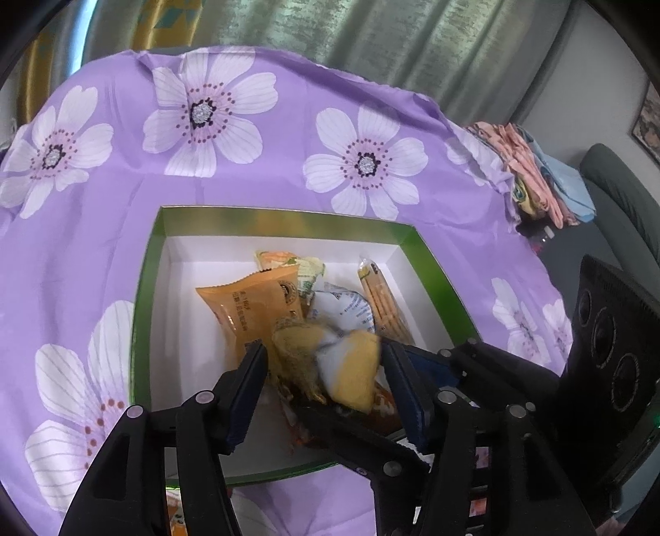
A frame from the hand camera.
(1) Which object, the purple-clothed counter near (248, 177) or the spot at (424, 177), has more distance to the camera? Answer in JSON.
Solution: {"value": "spot at (424, 177)"}
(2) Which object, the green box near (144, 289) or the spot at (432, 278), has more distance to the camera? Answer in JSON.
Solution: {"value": "spot at (432, 278)"}
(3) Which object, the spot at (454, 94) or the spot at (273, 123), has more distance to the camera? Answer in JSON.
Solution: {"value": "spot at (454, 94)"}
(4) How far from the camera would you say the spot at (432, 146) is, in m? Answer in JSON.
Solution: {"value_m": 0.423}
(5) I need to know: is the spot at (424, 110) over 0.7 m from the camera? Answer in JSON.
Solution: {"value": false}
